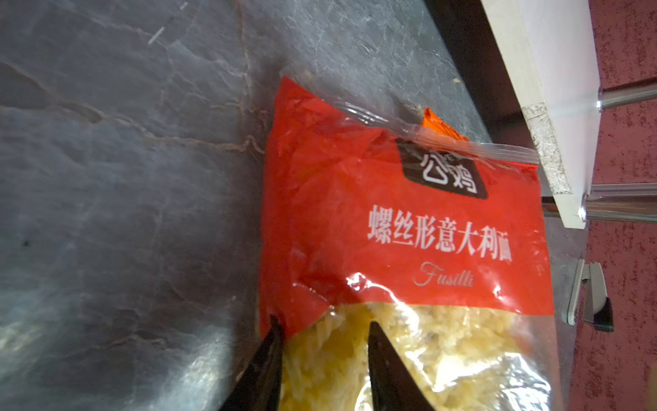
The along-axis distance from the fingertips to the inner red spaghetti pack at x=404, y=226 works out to 2.1 centimetres.
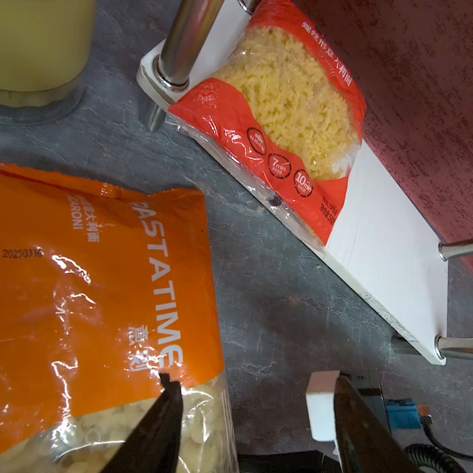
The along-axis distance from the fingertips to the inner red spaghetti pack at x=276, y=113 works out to 18.8 centimetres.
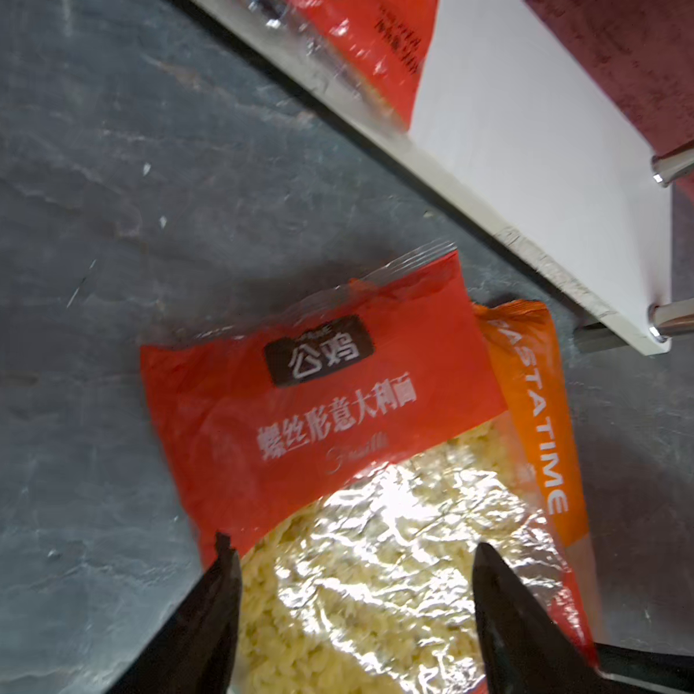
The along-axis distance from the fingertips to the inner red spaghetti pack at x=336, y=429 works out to 8.0 centimetres.
